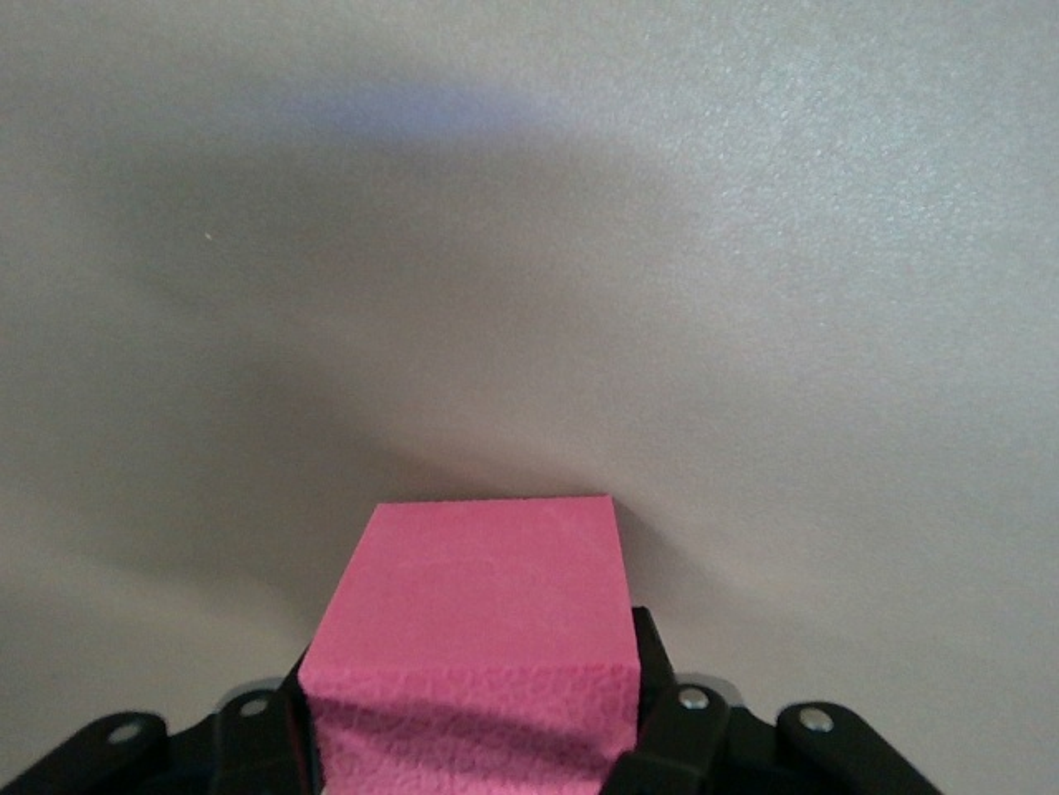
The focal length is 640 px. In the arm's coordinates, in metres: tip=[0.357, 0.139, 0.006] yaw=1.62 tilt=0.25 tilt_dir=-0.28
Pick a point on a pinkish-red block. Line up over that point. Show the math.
Pinkish-red block: at (472, 666)
Going straight down, the gripper lands at: (497, 600)
Gap right in the image ≈ 0.003 m
Gap up in the image ≈ 0.030 m, after correcting for the viewing angle (in raw pixels, the point is below the landing spot)
Image right, in the arm's axes = (cos(yaw), sin(yaw)) = (cos(1.62), sin(1.62)) = (-0.049, 0.999)
Image up, in the arm's axes = (-sin(yaw), cos(yaw)) = (-0.999, -0.049)
Move = gap right × image right + gap up × image up = 0.003 × (-0.049, 0.999) + 0.030 × (-0.999, -0.049) = (-0.030, 0.002) m
Goal = tip + move = (0.357, 0.139) + (-0.030, 0.002) = (0.327, 0.141) m
Distance to move = √((-0.030)² + 0.002²) = 0.030 m
Lined up before moving (within 0.02 m)? 0.030 ≥ 0.02, so no
